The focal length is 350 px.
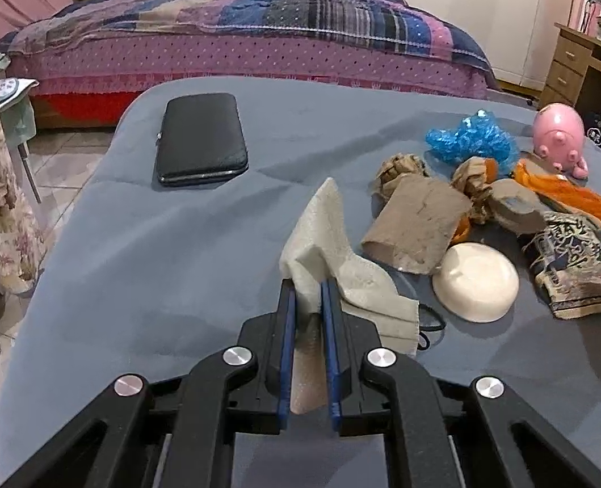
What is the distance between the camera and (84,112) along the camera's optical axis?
48.03 inches

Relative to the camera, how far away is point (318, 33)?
1.023 m

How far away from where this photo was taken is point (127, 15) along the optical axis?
102.0 cm

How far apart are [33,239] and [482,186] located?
919 mm

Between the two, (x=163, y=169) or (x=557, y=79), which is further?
(x=557, y=79)

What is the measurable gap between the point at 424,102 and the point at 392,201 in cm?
29.2

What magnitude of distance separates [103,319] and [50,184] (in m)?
1.224

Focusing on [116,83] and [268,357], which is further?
[116,83]

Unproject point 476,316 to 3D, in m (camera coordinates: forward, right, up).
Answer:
(0.198, 0.110, -0.048)

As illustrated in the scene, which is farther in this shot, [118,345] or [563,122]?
[563,122]

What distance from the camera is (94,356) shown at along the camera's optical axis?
6.51 inches

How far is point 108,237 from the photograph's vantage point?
0.230m

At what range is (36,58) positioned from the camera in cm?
100.6

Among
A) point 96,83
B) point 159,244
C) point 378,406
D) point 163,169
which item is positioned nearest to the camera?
point 378,406

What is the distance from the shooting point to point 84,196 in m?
0.262

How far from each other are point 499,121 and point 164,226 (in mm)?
442

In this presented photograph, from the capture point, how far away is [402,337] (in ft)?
0.474

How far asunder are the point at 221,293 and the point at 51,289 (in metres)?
0.122

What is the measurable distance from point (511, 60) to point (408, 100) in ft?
8.840

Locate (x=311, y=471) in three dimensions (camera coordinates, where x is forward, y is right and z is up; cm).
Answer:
(13.8, 0.5, -10.6)

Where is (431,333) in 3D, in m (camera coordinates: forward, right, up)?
(0.196, 0.078, -0.055)

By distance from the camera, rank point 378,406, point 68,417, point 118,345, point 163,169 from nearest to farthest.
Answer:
1. point 378,406
2. point 68,417
3. point 118,345
4. point 163,169

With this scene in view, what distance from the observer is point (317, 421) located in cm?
15.6
